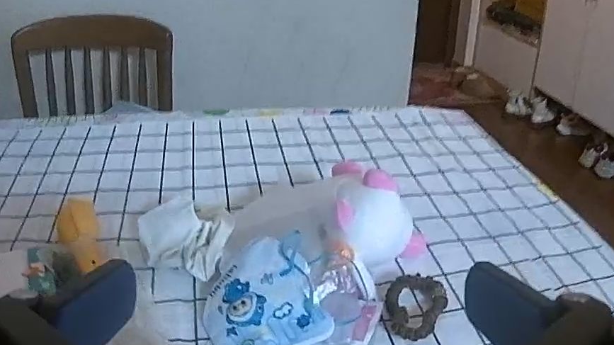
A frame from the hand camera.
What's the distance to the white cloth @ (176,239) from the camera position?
46.7 centimetres.
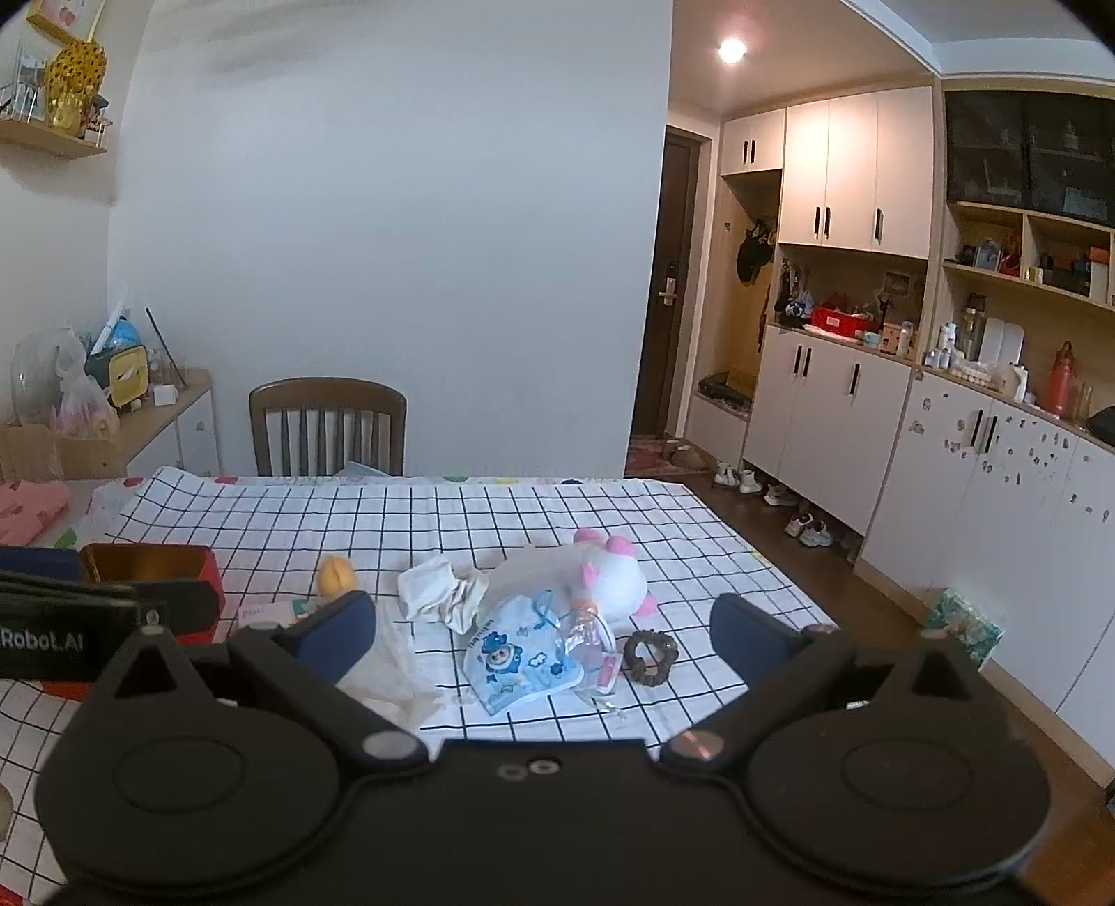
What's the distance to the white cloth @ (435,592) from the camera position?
50.1 centimetres.
